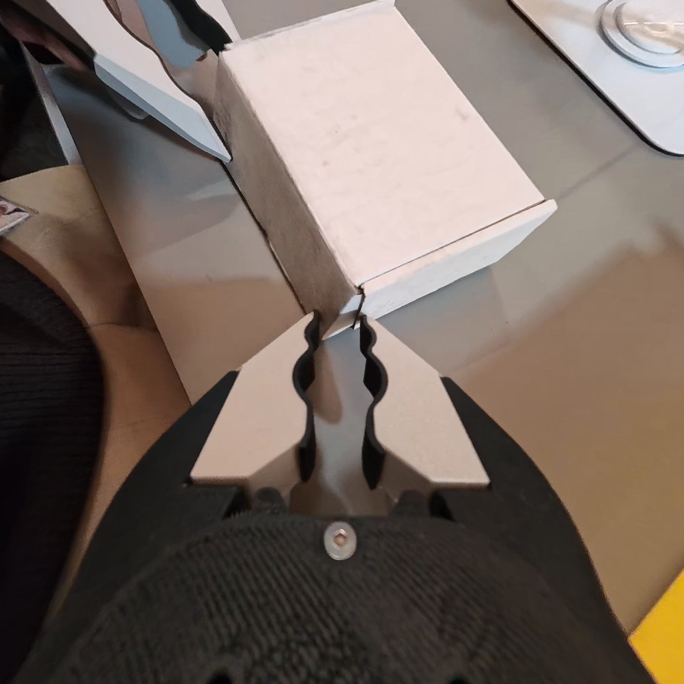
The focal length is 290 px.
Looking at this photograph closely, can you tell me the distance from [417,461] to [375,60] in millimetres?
196

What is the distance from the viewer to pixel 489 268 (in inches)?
7.39

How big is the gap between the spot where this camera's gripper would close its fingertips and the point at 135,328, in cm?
21.0

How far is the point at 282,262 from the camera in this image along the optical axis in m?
0.172

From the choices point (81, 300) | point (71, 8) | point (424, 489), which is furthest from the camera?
point (81, 300)

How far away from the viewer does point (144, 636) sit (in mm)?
40

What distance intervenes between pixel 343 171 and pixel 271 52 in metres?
0.081

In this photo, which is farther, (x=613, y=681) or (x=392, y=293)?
(x=392, y=293)

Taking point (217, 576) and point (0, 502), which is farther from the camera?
point (0, 502)

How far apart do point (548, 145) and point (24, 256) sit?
0.437 metres

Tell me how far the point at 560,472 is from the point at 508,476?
0.132 m

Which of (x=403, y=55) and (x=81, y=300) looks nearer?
(x=403, y=55)

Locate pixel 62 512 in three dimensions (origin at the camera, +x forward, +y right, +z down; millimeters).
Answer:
(183, -178, 109)

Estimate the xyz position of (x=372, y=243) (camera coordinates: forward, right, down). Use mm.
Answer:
(124, 13, -43)

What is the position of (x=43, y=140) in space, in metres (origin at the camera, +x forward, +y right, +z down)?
(1.020, -1.062, -0.717)

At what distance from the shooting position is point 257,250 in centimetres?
18.0

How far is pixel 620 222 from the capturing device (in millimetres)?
205

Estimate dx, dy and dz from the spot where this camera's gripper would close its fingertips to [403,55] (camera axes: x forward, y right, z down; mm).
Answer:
(1, 33, -139)

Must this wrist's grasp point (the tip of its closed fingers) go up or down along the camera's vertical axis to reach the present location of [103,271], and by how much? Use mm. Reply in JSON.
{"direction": "up", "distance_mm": 48}

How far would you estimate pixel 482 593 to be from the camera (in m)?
0.044

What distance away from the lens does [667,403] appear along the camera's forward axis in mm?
172

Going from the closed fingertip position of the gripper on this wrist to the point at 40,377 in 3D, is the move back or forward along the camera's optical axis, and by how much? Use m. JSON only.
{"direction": "forward", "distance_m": 0.031}

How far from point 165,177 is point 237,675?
9.33 inches

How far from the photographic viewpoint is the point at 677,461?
163mm

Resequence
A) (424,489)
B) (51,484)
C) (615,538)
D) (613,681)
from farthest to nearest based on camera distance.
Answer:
(51,484), (615,538), (424,489), (613,681)

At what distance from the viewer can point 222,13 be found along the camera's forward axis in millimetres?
156

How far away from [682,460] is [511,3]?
38.8cm
